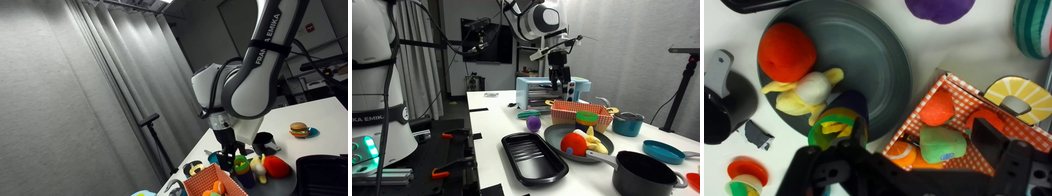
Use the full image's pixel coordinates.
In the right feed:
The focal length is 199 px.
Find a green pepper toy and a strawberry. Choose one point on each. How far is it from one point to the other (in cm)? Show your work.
Green pepper toy: pixel (941, 142), depth: about 31.9 cm
Strawberry: pixel (938, 109), depth: about 30.0 cm
Gap across the image: about 5.6 cm
Depth gap = 31.9 - 30.0 = 1.9 cm
Straight-line distance = sqrt(gap across the image^2 + depth gap^2) = sqrt(5.6^2 + 1.9^2) = 5.9 cm
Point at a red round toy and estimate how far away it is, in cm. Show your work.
Position in the image: (787, 51)
Edges: (768, 75), (802, 31)
Size in pixels = sqrt((802 - 768)^2 + (75 - 31)^2) = 56 px
Actual size: about 7.9 cm
Distance from the camera = focal length * actual size / size in pixels = 199 * 7.9 / 56 = 28.1 cm
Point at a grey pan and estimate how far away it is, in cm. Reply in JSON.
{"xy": [878, 59], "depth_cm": 32.6}
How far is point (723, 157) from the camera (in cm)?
47.9
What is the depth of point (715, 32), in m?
0.340
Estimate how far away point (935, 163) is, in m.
0.339
